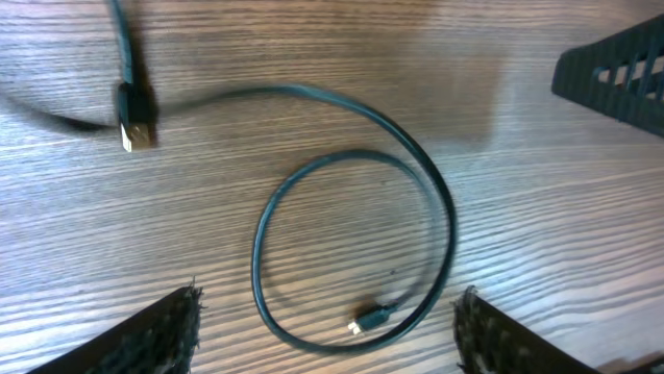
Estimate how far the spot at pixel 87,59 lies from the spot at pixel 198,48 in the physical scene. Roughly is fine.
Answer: 5cm
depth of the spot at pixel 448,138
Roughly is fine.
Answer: 23cm
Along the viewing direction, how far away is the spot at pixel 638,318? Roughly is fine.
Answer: 34cm
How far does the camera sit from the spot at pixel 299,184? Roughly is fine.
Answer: 20cm
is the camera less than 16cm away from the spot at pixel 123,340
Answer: yes
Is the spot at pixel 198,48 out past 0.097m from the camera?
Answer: yes
